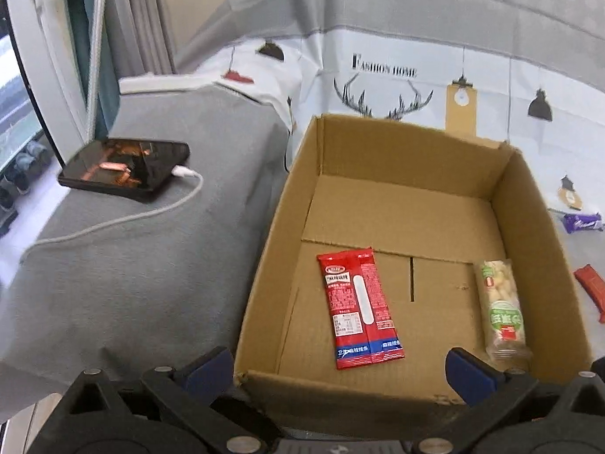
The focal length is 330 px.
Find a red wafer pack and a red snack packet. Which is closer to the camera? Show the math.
Red wafer pack: pixel (363, 325), depth: about 32.3 cm
Red snack packet: pixel (592, 283), depth: about 40.0 cm
Comparison: 32.3 < 40.0
Answer: red wafer pack
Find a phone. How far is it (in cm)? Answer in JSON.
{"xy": [126, 168], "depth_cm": 25.8}
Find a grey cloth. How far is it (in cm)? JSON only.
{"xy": [134, 297], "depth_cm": 22.3}
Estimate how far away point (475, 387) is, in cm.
10.7
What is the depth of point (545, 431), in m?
0.057
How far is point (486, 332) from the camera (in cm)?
31.5
